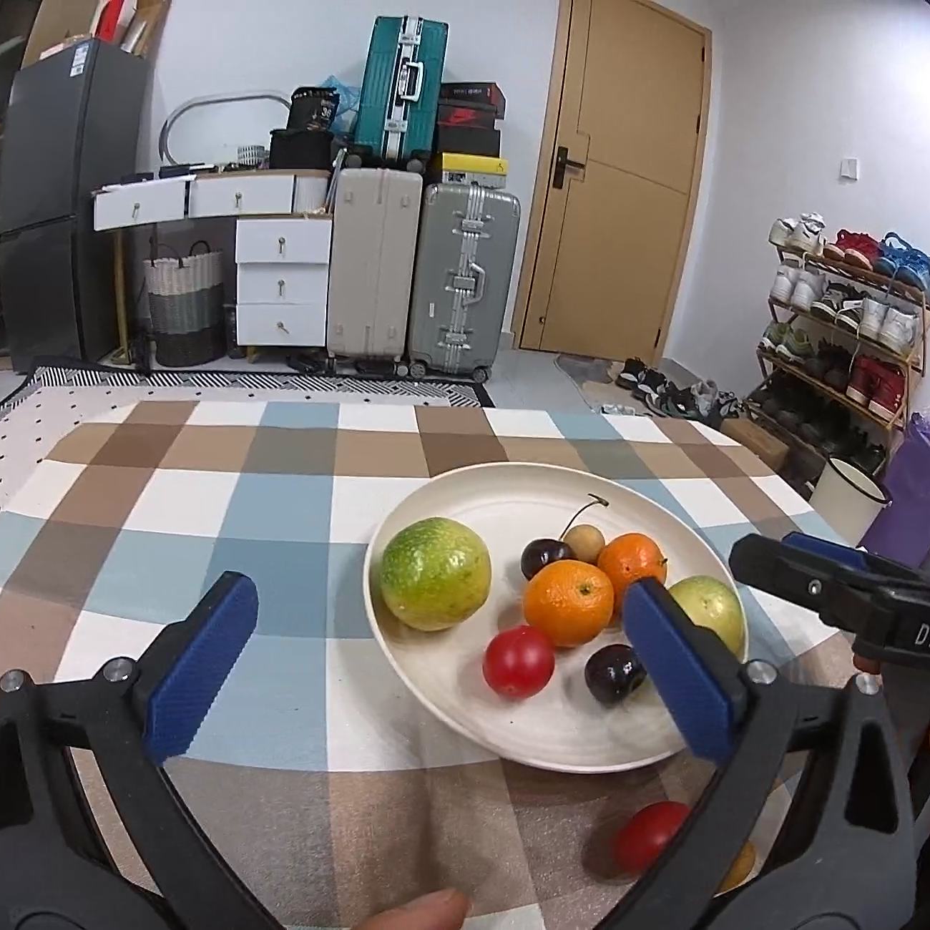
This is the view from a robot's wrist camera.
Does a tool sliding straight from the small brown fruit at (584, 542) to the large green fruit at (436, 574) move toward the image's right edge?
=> No
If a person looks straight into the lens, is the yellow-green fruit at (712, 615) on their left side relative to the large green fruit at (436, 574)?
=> Yes
